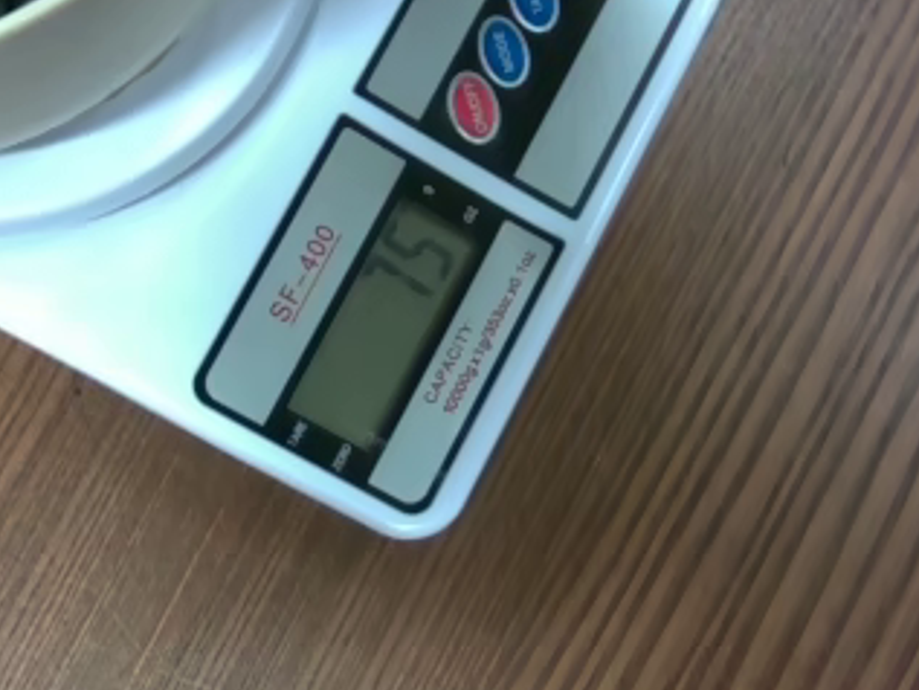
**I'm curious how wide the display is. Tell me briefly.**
Approximately 0.020 m.

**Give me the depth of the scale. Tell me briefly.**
About 0.198 m from the camera.

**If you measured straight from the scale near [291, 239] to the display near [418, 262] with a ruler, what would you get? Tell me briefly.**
Estimated: 0.028 m.

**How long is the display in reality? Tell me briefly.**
It's 0.051 m long.

